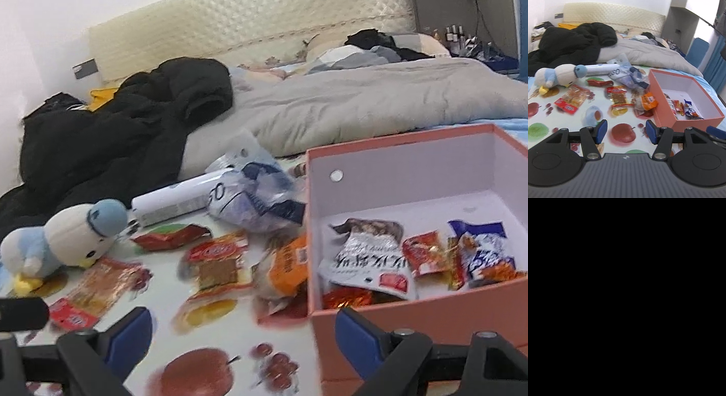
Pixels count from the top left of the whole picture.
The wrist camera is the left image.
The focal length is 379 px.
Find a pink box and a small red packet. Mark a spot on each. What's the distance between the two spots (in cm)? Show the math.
Pink box: at (465, 310), depth ~ 23.8 cm
Small red packet: at (171, 235), depth ~ 61.2 cm
Offset in the image plane ~ 28.5 cm
Depth offset = 61.2 - 23.8 = 37.4 cm
Distance = sqrt(offset in the image plane**2 + depth offset**2) = sqrt(28.5**2 + 37.4**2) = 47.0 cm
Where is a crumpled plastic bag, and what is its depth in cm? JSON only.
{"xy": [259, 204], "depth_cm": 54.3}
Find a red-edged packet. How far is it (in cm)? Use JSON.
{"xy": [100, 287], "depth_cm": 56.9}
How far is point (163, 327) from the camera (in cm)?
47.0
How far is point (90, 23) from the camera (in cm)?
191.3
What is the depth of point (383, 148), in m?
0.52
